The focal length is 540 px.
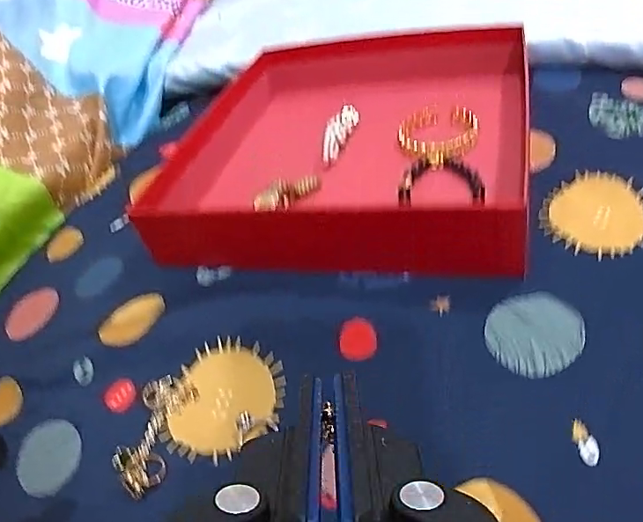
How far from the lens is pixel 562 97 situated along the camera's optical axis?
0.392m

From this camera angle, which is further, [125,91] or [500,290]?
[125,91]

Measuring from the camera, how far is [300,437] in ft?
0.319

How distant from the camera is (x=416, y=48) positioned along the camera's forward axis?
17.30 inches

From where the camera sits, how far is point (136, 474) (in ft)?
0.821

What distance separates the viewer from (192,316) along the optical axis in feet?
1.051

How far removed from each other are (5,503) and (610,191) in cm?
40.5

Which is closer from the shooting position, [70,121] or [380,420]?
[380,420]

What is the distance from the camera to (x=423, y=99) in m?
0.434

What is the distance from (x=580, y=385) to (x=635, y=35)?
32.9cm

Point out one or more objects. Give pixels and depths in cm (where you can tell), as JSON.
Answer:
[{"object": "black ring", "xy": [442, 185]}, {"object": "red tray", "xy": [325, 236], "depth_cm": 29.5}, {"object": "gold bangle", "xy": [439, 129]}, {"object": "gold charm bracelet", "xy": [148, 438]}, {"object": "gold clip", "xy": [284, 192], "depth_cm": 37.2}]

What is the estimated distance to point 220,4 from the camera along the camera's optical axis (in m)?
0.683

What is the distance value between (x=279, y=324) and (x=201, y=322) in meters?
0.051

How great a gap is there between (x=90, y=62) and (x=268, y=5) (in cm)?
22.2

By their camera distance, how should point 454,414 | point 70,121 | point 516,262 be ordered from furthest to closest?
1. point 70,121
2. point 516,262
3. point 454,414

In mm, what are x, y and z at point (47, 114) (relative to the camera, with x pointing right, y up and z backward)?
(-291, 154, -511)

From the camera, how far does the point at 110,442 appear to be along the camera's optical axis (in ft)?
0.879

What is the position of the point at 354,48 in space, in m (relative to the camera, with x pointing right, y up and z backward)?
(0.029, 0.188, -0.457)
